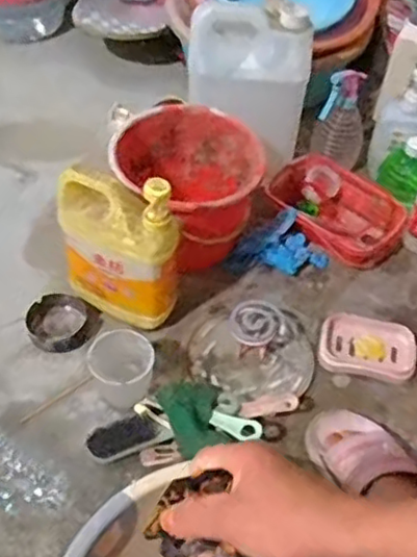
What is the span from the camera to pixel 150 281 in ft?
2.697

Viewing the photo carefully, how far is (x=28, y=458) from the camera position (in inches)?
31.19

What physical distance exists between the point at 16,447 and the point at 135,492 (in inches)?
8.95

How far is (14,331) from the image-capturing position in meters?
0.914

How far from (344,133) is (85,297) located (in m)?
0.506

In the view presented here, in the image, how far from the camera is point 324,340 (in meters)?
0.904

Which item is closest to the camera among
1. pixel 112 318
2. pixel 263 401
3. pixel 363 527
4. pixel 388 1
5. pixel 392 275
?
pixel 363 527

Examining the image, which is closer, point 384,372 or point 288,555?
point 288,555

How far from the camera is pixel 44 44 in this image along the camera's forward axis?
1.337 meters

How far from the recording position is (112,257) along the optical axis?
0.810 m

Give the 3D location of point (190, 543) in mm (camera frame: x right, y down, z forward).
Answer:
(-10, 157, 388)

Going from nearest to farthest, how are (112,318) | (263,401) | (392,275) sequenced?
(263,401)
(112,318)
(392,275)

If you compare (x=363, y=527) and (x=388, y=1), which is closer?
(x=363, y=527)

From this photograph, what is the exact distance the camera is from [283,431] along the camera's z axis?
830 mm

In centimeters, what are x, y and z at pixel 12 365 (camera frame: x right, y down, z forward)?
(-25.8, 11.6, 88.4)

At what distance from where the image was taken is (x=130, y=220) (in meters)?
0.771

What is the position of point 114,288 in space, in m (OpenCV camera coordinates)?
(-0.118, 0.014, 0.852)

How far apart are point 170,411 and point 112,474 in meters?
0.097

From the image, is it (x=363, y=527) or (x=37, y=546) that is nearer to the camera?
(x=363, y=527)

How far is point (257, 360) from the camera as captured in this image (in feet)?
2.920

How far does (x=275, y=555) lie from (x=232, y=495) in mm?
41

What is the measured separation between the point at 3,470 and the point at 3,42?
89.6cm

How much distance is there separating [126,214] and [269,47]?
1.177ft
